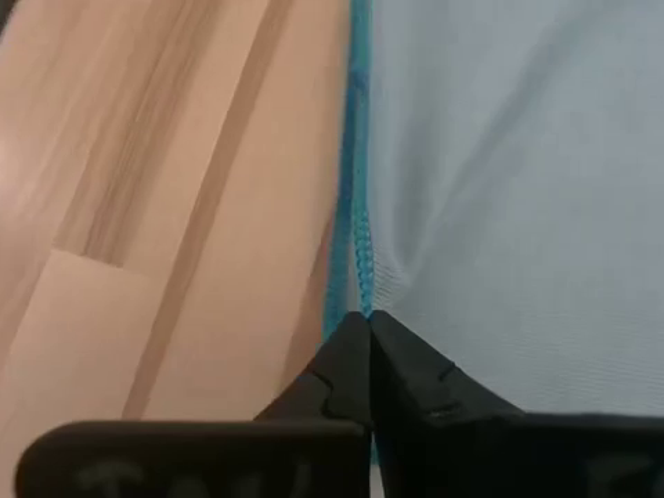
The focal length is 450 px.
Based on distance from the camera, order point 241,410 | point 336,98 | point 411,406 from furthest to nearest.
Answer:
point 336,98 → point 241,410 → point 411,406

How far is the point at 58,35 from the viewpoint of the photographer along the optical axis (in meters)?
0.164

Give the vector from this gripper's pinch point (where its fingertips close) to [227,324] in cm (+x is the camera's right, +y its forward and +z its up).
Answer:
(-3.9, 2.8, -0.4)

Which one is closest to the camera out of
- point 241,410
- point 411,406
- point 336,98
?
point 411,406

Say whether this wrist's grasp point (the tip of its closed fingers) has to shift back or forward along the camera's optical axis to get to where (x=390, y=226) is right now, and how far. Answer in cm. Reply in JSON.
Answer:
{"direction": "forward", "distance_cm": 3.1}

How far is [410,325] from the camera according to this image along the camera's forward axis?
0.135 meters

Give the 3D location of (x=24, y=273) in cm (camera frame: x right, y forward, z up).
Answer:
(-10.2, 14.4, -0.8)

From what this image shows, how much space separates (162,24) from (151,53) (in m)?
0.012

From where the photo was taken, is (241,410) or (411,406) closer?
(411,406)

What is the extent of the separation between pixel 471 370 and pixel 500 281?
28 millimetres

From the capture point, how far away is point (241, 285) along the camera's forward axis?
0.140 metres

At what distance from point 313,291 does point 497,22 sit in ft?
0.364

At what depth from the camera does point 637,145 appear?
0.143 metres

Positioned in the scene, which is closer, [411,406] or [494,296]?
[411,406]

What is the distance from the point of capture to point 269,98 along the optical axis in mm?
153

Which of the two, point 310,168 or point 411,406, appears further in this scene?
point 310,168

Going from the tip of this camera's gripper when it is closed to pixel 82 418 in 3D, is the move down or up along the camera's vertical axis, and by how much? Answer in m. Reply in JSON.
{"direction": "down", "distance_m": 0.033}

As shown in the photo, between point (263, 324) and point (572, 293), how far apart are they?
93mm

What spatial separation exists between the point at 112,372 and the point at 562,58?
0.582 feet

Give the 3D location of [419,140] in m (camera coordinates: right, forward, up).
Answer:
(0.028, 0.147, 0.035)

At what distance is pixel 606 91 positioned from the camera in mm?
147

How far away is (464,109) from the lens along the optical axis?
14.8 cm

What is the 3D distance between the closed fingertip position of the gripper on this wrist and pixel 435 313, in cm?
3.5

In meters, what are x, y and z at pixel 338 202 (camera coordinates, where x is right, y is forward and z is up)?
(0.002, 0.144, 0.015)

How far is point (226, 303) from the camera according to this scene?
0.455 ft

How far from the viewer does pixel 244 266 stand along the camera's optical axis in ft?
0.463

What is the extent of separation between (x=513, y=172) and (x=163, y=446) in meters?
0.136
